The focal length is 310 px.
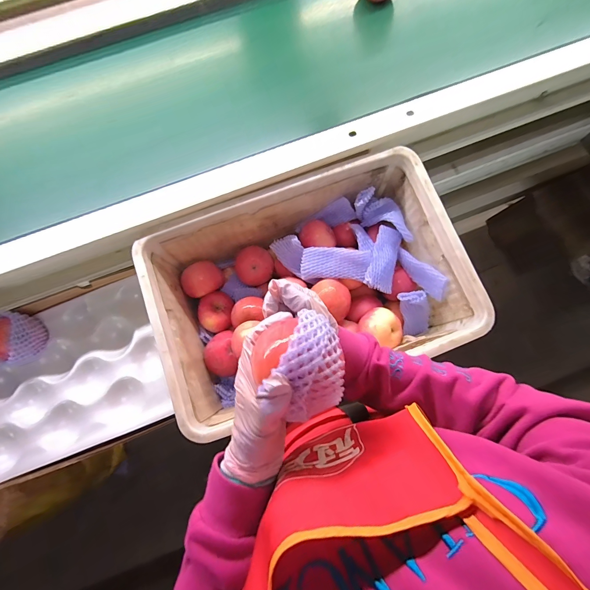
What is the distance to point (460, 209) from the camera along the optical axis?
1.342 meters

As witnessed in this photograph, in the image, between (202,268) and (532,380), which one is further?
(532,380)

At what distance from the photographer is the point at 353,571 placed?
0.190 meters

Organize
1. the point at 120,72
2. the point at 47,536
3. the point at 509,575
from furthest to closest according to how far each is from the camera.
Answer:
the point at 47,536 > the point at 120,72 > the point at 509,575

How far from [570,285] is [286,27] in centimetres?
145.4

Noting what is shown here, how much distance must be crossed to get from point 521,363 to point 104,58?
2.052 m

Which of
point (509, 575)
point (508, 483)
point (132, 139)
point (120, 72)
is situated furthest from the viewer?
point (132, 139)

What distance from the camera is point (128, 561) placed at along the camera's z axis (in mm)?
1510

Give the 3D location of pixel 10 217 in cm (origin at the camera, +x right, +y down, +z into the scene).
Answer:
(-104.9, -28.7, 114.3)

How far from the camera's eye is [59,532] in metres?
1.367

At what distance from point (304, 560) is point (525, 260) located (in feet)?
5.090

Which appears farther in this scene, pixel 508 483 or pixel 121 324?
pixel 121 324

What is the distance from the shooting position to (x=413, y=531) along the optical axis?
195 millimetres

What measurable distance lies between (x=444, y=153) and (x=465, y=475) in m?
0.925

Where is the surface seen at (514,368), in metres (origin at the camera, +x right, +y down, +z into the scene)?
(1.031, 0.345, 1.458)

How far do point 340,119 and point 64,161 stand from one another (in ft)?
3.281

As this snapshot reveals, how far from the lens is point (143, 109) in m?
1.076

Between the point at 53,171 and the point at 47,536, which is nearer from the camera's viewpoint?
the point at 53,171

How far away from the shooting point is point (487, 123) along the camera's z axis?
30.84 inches

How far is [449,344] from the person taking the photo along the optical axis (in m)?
0.475

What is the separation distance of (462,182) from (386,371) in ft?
2.465

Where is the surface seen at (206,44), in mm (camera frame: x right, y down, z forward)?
(-276, -780, 964)

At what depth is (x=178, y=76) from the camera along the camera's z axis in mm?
1022
